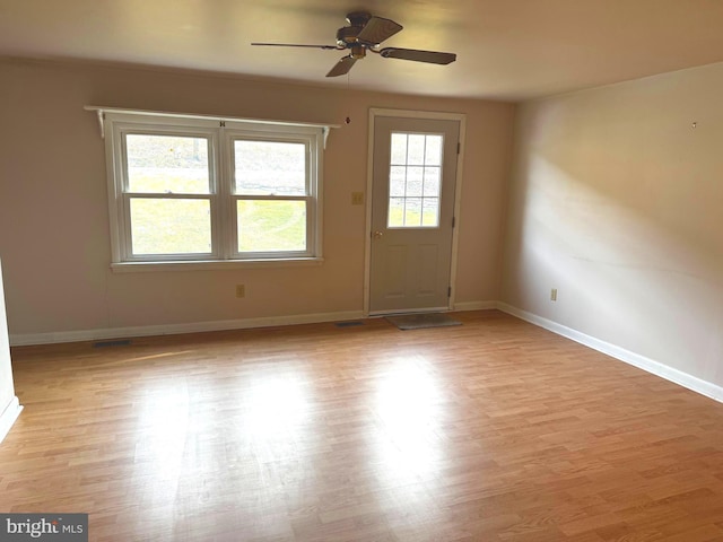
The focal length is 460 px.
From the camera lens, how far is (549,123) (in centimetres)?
450

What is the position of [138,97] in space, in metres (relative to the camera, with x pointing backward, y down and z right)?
(-3.81, -1.42, -1.83)

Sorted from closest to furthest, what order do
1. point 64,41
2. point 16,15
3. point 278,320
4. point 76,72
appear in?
point 16,15 → point 64,41 → point 76,72 → point 278,320

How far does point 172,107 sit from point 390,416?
305cm

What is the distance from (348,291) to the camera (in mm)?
4777

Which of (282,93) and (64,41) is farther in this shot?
(282,93)

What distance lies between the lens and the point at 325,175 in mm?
4461

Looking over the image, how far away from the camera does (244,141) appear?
13.8ft

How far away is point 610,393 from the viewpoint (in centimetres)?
318

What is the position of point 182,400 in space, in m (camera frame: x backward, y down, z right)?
(-2.93, 0.82, -1.13)

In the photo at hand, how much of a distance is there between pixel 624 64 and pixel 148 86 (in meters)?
3.62

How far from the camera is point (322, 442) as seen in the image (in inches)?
98.3

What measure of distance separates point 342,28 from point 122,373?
107 inches

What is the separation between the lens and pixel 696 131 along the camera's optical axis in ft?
10.5

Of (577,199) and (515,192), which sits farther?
(515,192)

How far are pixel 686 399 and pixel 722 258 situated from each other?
98 centimetres

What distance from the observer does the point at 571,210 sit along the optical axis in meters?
4.31

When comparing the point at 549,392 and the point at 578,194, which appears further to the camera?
the point at 578,194

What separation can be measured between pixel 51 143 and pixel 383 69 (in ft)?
8.81

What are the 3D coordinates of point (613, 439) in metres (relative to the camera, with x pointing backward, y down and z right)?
(-2.59, 0.94, 1.41)

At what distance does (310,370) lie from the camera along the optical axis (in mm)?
3449

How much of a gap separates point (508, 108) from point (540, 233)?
1.41 meters

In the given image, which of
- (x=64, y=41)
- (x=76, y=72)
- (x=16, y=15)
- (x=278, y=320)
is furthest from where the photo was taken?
(x=278, y=320)
